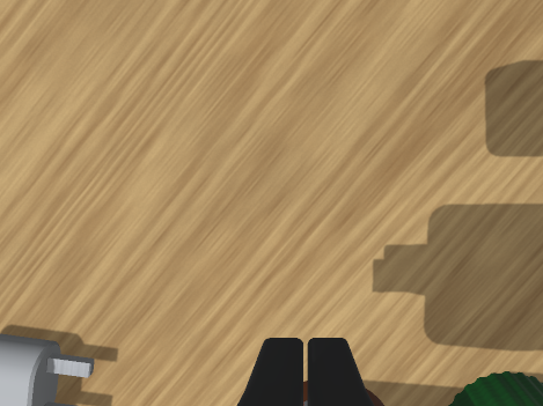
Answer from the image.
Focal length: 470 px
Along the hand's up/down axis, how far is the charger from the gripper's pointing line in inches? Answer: 1.6 inches down
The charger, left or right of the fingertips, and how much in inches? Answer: 4.4 inches left
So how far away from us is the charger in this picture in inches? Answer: 7.1 inches
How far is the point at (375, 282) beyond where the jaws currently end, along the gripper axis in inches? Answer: 3.5 inches
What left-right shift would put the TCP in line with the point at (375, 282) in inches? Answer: 1.2 inches right
